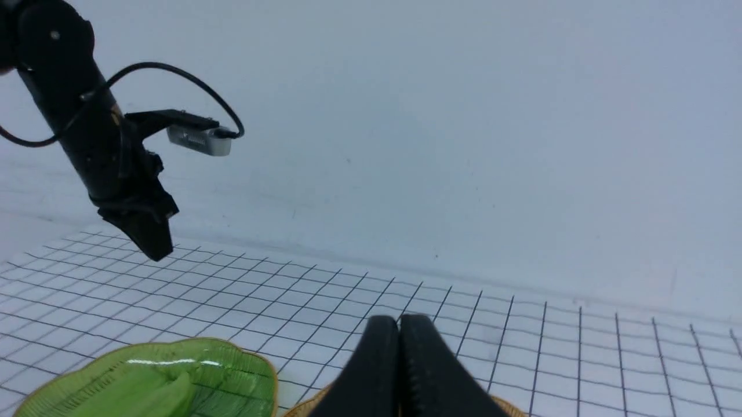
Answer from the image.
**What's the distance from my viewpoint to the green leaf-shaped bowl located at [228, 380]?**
~592 mm.

